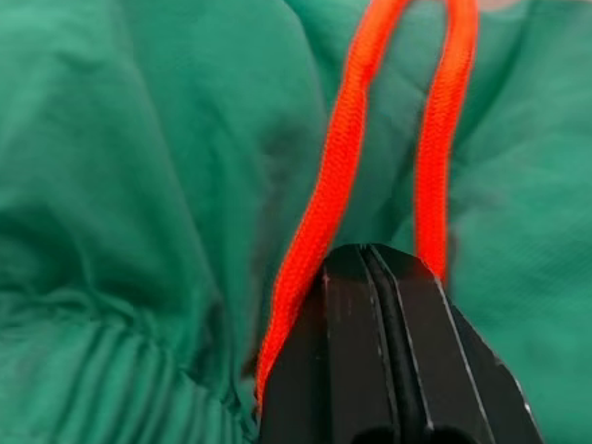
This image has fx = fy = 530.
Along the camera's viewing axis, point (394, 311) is 70 mm out.
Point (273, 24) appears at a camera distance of 97 mm.
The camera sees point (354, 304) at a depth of 70 mm.
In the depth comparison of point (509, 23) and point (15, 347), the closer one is point (15, 347).
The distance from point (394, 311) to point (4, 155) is 60 mm.
